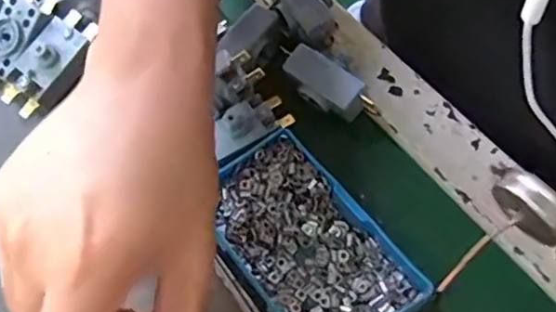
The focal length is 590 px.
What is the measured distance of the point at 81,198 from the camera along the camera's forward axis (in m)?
0.185

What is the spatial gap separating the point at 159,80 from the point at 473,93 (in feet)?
0.698

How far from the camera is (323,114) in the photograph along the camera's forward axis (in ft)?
1.149

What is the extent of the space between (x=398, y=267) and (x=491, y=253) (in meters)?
0.050

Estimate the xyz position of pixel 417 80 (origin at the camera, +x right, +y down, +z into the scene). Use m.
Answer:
(0.082, -0.045, 0.362)

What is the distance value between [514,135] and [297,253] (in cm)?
13.8

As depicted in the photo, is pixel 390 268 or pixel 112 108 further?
pixel 390 268

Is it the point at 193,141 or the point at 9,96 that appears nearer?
the point at 193,141

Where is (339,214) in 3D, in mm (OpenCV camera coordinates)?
(32, 31, 319)

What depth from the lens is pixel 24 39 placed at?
31.9 cm

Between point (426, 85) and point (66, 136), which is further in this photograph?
point (426, 85)

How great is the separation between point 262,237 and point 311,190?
0.037 m

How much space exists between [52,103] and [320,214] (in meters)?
0.164

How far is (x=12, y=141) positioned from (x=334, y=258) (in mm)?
193

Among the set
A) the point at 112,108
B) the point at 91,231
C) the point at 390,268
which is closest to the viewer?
the point at 91,231

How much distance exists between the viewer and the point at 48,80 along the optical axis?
1.036ft

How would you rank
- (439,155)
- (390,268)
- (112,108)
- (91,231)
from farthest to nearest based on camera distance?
(439,155), (390,268), (112,108), (91,231)

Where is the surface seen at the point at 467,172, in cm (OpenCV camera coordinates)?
(10.1, 0.8, 33.5)

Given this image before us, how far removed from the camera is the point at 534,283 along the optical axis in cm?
31.0

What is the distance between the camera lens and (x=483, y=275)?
316 mm

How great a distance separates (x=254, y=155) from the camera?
1.067 feet

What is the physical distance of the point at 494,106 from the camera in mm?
350

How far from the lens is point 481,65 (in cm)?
35.1
